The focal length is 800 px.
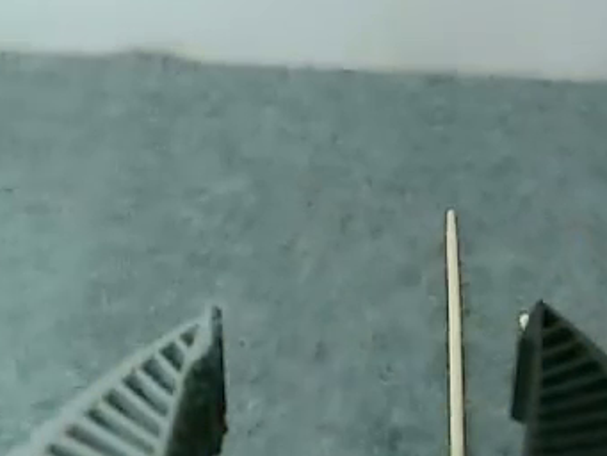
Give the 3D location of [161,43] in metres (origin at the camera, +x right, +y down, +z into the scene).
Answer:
(-0.094, -0.122, 0.528)

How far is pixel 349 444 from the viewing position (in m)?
0.35

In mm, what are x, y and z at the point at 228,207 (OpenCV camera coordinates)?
(-41, -11, 438)

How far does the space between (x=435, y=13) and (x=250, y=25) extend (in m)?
0.12

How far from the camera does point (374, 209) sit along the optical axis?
44.4 cm

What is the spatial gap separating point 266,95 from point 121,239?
14.5cm

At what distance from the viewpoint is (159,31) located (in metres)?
0.52

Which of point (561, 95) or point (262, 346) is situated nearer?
point (262, 346)

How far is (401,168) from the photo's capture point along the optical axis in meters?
0.47

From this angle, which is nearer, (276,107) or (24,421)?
(24,421)

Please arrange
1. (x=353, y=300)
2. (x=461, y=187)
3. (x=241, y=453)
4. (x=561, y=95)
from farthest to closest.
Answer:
(x=561, y=95) > (x=461, y=187) > (x=353, y=300) > (x=241, y=453)

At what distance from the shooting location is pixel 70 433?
0.321 ft

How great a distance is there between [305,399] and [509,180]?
0.19m

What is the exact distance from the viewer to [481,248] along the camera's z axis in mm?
430

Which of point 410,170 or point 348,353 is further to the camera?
point 410,170

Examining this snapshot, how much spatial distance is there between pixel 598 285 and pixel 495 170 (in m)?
0.09

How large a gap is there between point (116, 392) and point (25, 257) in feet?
1.06

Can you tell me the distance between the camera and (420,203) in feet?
1.48

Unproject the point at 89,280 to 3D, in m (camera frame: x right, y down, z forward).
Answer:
(-0.105, 0.026, 0.399)

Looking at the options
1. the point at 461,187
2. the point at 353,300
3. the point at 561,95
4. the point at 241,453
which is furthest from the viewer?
the point at 561,95

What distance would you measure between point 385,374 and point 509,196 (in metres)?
0.14

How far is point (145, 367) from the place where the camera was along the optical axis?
0.362 feet

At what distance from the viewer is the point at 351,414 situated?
1.178ft
